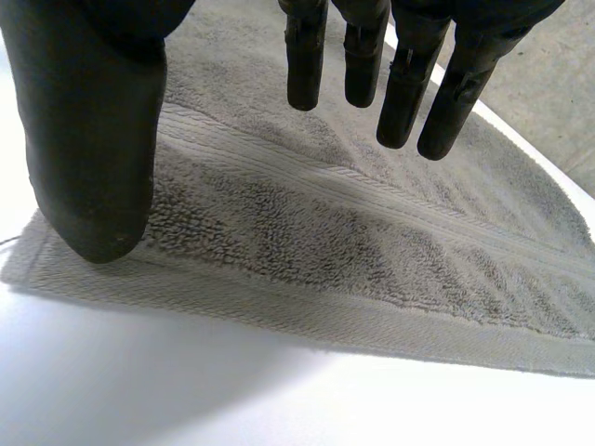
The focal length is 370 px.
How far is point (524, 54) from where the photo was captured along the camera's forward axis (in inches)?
25.96

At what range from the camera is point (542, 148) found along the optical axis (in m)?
0.642

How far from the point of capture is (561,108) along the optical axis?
2.031 ft

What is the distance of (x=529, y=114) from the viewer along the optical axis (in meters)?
0.656

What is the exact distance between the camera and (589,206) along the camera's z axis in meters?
0.538

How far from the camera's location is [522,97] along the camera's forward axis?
663 millimetres

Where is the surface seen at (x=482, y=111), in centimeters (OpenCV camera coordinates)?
(34.9, -20.2, 67.2)

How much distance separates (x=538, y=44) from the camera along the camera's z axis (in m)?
0.642

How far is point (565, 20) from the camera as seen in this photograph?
611 millimetres

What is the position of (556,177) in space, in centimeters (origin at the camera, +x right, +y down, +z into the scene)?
(41.4, -6.6, 57.3)

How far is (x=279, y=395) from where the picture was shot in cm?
11.3
